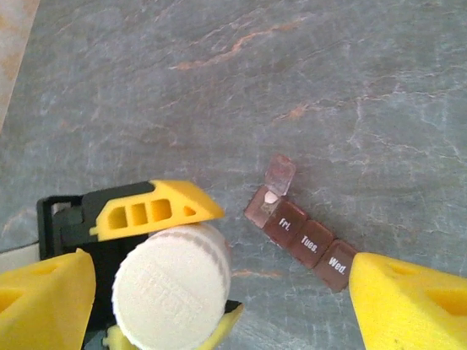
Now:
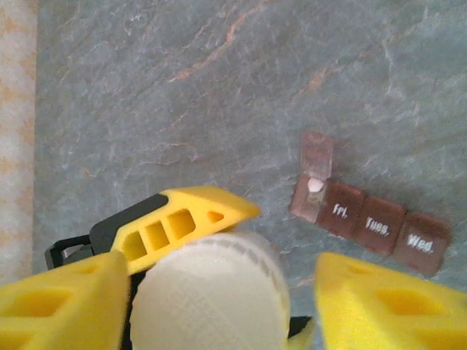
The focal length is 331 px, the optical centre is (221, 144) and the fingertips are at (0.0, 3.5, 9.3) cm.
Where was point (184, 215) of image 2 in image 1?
[164, 203]
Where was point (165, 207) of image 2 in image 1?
[150, 194]
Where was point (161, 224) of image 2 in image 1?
[144, 206]
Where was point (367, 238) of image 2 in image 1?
[299, 251]
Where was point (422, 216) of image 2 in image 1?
[345, 245]
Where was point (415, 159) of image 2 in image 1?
[353, 199]
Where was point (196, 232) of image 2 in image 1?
[171, 219]
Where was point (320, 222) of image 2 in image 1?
[266, 229]
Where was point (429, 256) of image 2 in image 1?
[340, 277]
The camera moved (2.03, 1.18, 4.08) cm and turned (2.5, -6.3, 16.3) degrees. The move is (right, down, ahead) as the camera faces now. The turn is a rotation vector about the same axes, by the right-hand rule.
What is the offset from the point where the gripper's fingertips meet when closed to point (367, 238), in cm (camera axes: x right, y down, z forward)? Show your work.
Same point in image 1: (299, 251)
Lens distortion: small
With the camera's turn undone = (299, 251) rotated by (-2.5, 6.3, -16.3) degrees = (370, 238)
Parallax in x = 370 - 367 = 3 px, too small to triangulate
Depth by eye: about 24.5 cm
Right of the camera = (x - centre x) * depth / focal length = (367 - 221) * 24.5 / 331 = 10.8 cm
Down from the camera = (y - centre y) * depth / focal length = (238 - 144) * 24.5 / 331 = 7.0 cm
From the fingertips = (right, down, depth) - fingertips = (10.8, 7.0, 24.5) - (0.0, 3.5, 9.3) = (10.8, 3.5, 15.2) cm
Between the fingers? no
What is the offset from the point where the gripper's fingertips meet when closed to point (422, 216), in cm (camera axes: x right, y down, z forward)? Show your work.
Same point in image 1: (345, 245)
Lens distortion: small
With the camera's turn undone = (345, 245) rotated by (-2.5, 6.3, -16.3) degrees = (418, 220)
Parallax in x = 418 - 422 = -4 px, too small to triangulate
Depth by eye: about 22.7 cm
Right of the camera: about 14.0 cm
Down from the camera: about 5.0 cm
From the fingertips = (right, down, depth) - fingertips = (14.0, 5.0, 22.7) - (0.0, 3.5, 9.3) = (14.0, 1.5, 13.4) cm
Between the fingers? no
